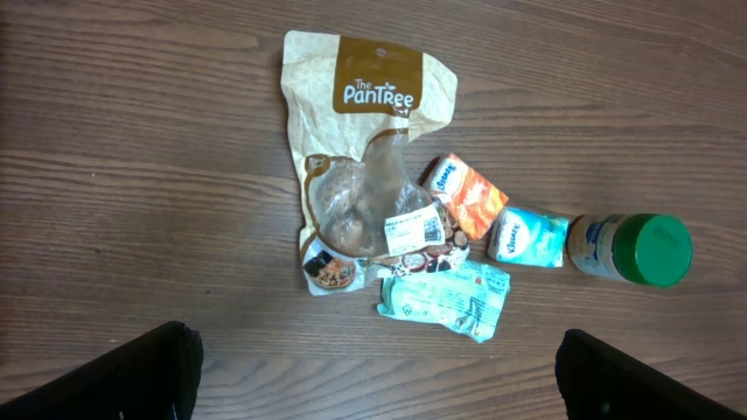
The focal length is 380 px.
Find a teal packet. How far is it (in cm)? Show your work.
Pixel: (530, 233)
Opposite edges: (493, 232), (563, 244)
Span in the image = √((563 - 493)² + (244 - 232)²) = 71 px
Actual span ≈ 7.3 cm
Distance from the camera = focal length · actual span / span in the image = 380 · 7.3 / 71 = 39.1 cm
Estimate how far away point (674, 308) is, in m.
0.45
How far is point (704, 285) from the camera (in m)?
0.46
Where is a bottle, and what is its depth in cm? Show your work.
Pixel: (626, 246)
Opposite edges: (627, 280), (631, 215)
Span in the image = √((631 - 627)² + (280 - 215)²) = 65 px
Actual span ≈ 6.0 cm
Distance from the camera = focal length · actual span / span in the image = 380 · 6.0 / 65 = 35.1 cm
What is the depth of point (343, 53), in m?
0.30
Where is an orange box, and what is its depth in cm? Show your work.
Pixel: (473, 200)
Opposite edges: (433, 172), (493, 221)
Span in the image = √((493 - 433)² + (221 - 172)²) = 77 px
Actual span ≈ 7.6 cm
Distance from the camera = focal length · actual span / span in the image = 380 · 7.6 / 77 = 37.5 cm
